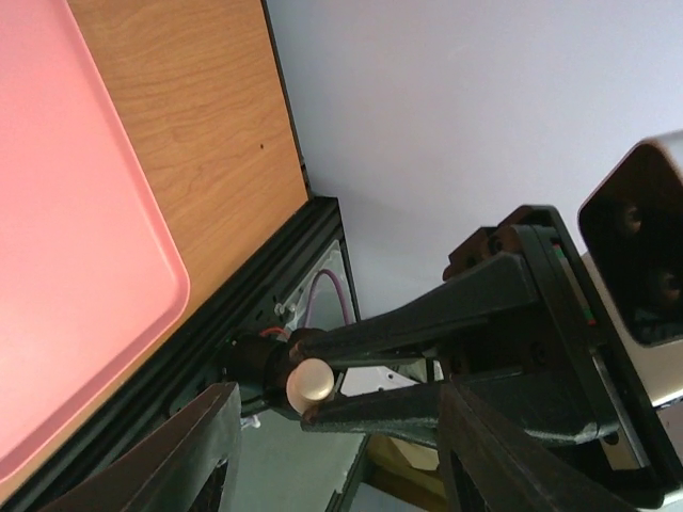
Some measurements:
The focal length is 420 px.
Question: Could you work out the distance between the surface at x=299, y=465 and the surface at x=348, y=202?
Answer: 43.3 centimeters.

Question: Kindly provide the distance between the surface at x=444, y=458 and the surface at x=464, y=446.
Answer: 1.5 centimeters.

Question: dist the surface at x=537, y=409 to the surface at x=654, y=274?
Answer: 4.9 centimeters.

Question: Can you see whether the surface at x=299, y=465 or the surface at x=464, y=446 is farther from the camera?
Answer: The surface at x=299, y=465.

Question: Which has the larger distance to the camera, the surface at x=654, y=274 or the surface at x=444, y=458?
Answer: The surface at x=654, y=274.

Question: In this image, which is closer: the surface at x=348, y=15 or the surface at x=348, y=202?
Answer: The surface at x=348, y=15.

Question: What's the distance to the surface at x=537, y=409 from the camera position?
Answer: 12.0 centimeters.

